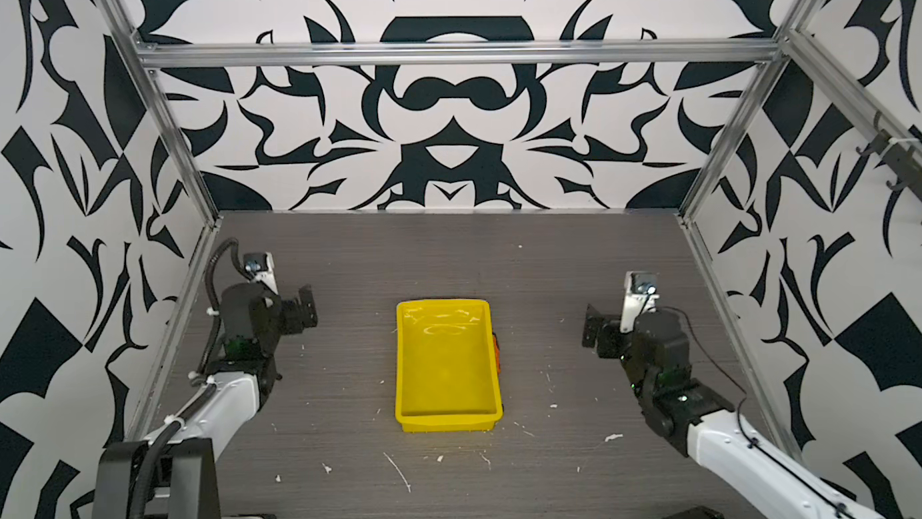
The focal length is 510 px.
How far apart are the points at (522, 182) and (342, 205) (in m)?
0.450
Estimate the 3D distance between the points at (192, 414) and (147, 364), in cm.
62.0
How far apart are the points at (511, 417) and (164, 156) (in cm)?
90.9
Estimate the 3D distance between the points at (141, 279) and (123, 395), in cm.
22.3
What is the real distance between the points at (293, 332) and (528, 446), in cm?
45.0
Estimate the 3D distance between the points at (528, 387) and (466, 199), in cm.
50.5
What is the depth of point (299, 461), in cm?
86.3
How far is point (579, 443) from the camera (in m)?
0.882
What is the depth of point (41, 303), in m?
0.741
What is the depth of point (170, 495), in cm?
43.7
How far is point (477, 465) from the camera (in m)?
0.861
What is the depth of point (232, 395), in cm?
58.6
